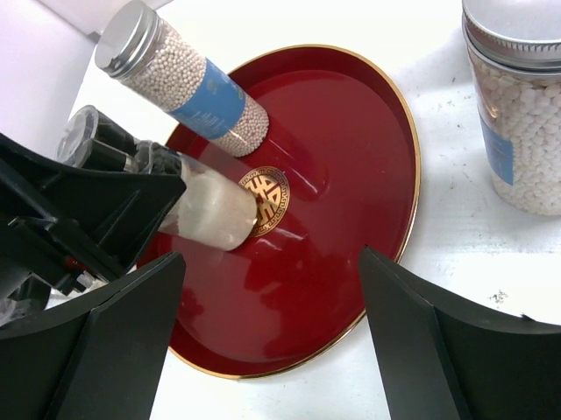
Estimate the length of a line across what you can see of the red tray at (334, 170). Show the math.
Actual span ≈ 28.3 cm
Opposite edges: (244, 377), (322, 46)
Span in the image = √((322 - 244)² + (377 - 46)²) = 340 px
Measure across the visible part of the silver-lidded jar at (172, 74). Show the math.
Actual span ≈ 15.5 cm
Opposite edges: (108, 25), (261, 142)
Span in the image = √((261 - 108)² + (142 - 25)²) = 193 px
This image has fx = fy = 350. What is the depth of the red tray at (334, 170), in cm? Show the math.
Distance from the camera = focal length × actual span / span in the image = 350 × 28.3 / 340 = 29.1 cm
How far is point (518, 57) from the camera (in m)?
0.098
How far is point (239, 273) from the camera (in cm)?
31.1
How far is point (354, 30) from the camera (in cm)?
32.9
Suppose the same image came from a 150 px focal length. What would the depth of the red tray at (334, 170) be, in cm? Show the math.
Distance from the camera = focal length × actual span / span in the image = 150 × 28.3 / 340 = 12.5 cm
